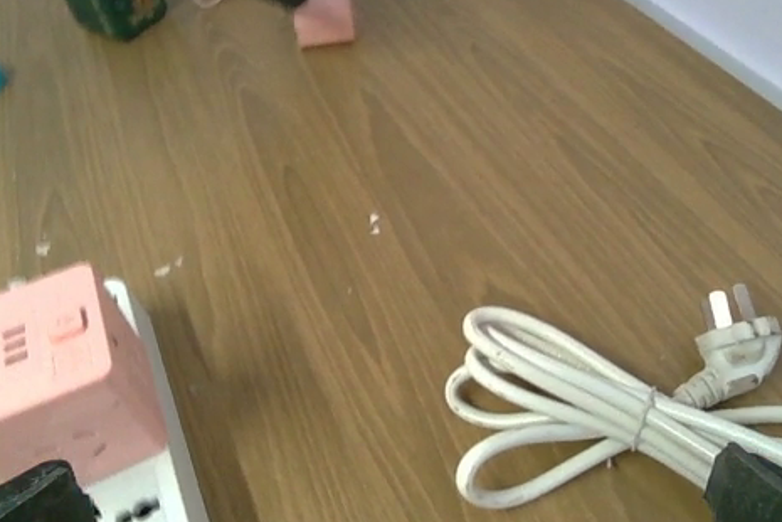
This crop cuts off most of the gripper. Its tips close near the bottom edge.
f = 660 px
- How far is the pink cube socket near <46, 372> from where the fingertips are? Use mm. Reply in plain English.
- The pink cube socket near <46, 372> sits 181 mm from the gripper's fingertips.
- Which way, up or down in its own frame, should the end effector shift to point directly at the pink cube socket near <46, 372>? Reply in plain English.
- In the tool frame, the vertical direction toward the pink cube socket near <46, 372> is down.
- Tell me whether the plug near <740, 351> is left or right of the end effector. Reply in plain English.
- To grasp the plug near <740, 351>, the jaws have to slide right.
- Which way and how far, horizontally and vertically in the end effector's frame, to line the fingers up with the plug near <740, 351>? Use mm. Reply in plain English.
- The in-plane displacement from the gripper axis to the plug near <740, 351> amounts to 147 mm right and 84 mm down.
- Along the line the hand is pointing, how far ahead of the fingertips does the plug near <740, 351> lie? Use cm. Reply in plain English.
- The remaining forward travel before the fingers are even with the plug near <740, 351> is 16.6 cm.
